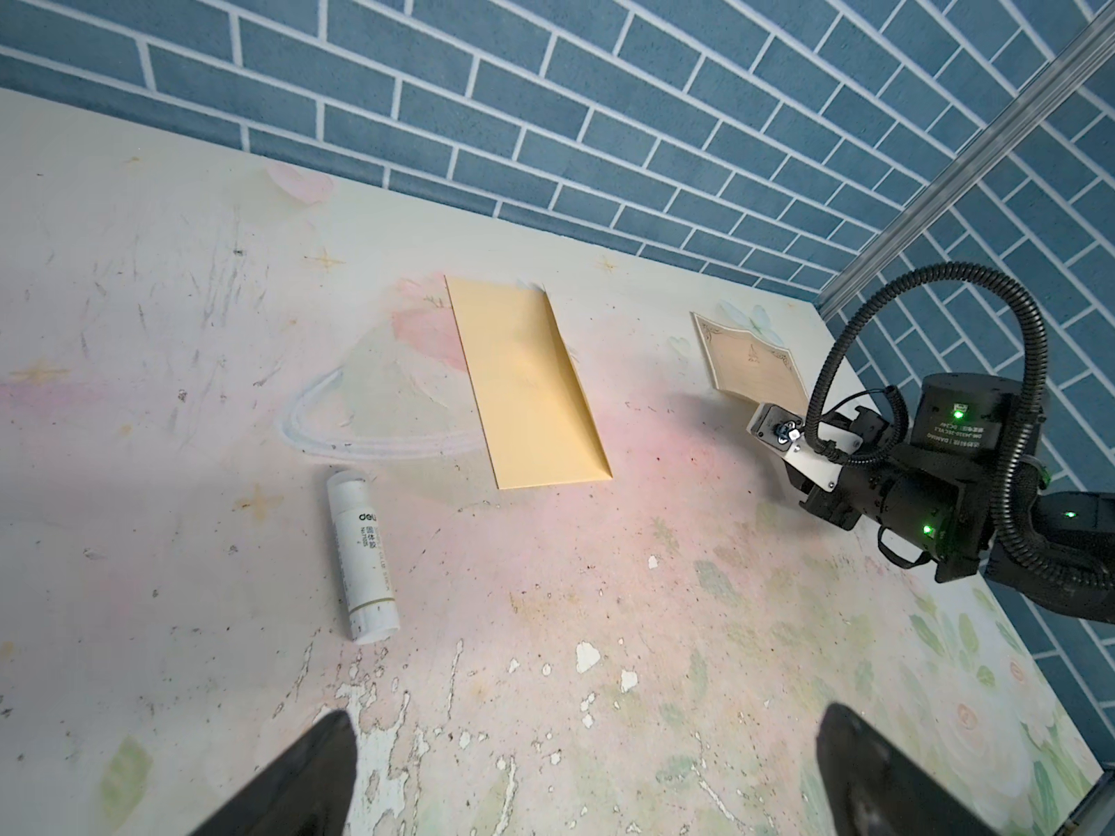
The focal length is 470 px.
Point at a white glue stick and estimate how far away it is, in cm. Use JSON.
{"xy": [371, 605], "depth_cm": 26.7}
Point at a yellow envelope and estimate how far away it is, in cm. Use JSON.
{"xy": [543, 439], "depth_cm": 41.2}
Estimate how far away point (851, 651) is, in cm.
45.5
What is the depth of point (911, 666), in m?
0.486
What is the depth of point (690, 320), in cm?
62.5
